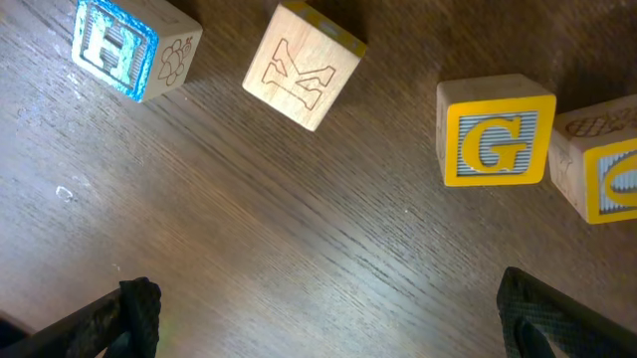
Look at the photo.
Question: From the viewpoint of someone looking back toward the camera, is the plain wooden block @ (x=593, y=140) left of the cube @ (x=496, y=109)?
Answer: yes

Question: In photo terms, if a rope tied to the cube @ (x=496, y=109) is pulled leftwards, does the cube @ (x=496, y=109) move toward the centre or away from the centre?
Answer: toward the centre

